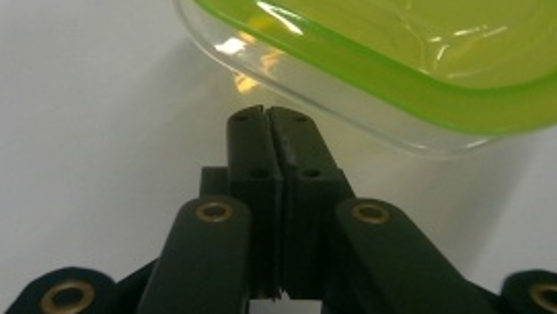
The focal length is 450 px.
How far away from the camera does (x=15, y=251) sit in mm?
106

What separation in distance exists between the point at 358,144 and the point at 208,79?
48 millimetres

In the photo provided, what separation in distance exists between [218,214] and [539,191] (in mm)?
111

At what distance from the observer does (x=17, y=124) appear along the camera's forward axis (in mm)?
117

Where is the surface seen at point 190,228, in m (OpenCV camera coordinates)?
(-0.015, 0.012, 0.073)

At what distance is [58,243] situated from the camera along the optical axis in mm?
109

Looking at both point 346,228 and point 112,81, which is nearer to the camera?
point 346,228

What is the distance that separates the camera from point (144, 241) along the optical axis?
0.372ft

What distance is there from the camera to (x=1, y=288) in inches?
4.01

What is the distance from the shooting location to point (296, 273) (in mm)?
87

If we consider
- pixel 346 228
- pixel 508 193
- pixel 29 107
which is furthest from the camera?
pixel 508 193

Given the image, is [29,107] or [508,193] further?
[508,193]

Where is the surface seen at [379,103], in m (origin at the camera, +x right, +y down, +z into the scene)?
(0.030, -0.016, 0.136)

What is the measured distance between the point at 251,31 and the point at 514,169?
0.092m

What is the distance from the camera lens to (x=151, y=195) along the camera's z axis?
0.118 m

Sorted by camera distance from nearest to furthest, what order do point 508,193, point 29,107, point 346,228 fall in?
1. point 346,228
2. point 29,107
3. point 508,193

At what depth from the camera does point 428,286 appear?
0.063 meters

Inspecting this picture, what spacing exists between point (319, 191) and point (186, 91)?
0.064m

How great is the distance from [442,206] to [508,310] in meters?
0.074

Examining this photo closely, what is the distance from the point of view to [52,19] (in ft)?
0.431

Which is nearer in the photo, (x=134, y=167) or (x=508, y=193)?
(x=134, y=167)

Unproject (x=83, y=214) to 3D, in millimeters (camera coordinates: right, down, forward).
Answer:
(-51, 15, 112)
